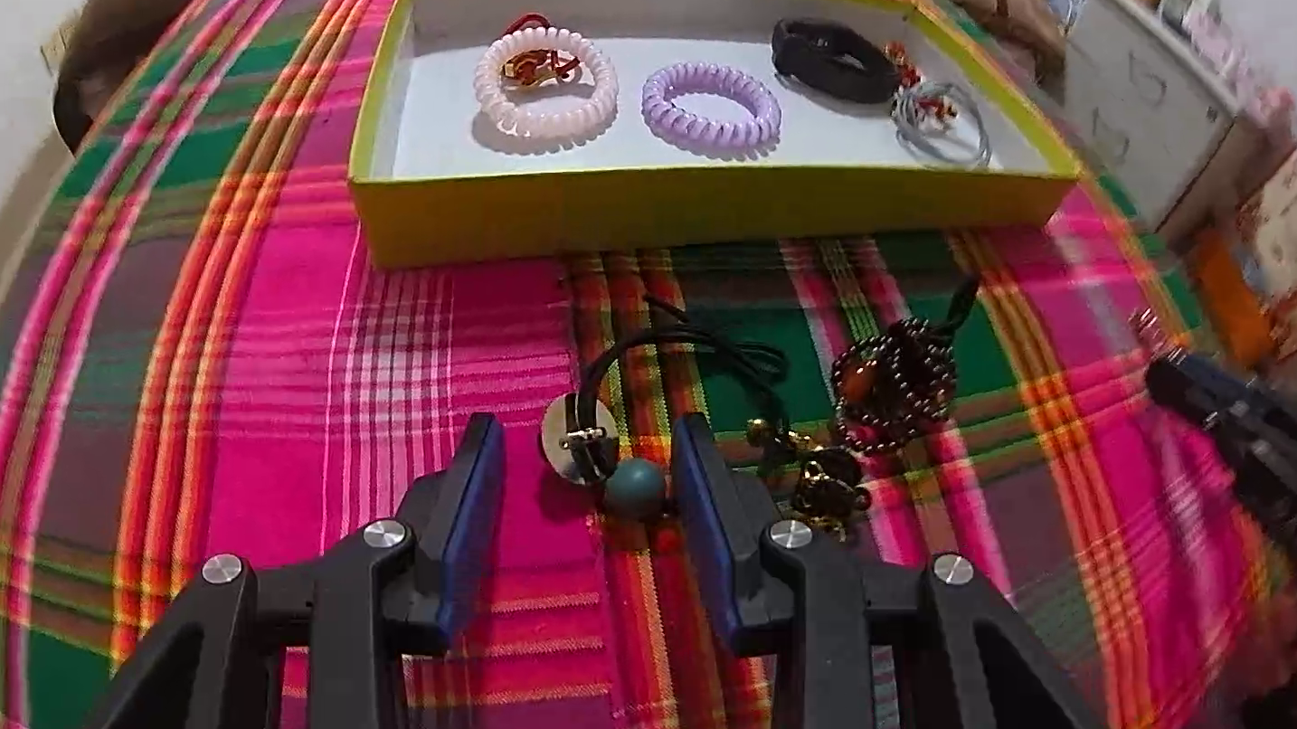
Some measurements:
Find the true width of the teal bead.
A. 1.3 cm
B. 2.5 cm

A

Distance between the teal bead located at column 636, row 487 and the plaid bedspread located at column 199, row 372 please
A. 6.4 cm
B. 3.4 cm
C. 23.2 cm
D. 12.2 cm

D

